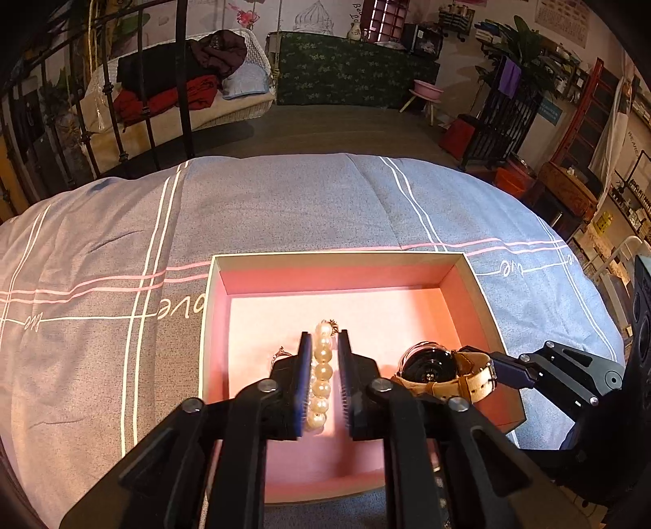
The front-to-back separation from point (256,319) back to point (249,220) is 2.5 in.
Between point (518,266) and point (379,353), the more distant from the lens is point (518,266).
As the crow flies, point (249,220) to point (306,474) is 9.2 in.
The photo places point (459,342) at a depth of 7.7 in.
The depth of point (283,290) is 7.8 in.
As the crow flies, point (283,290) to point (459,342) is 6.3 in.
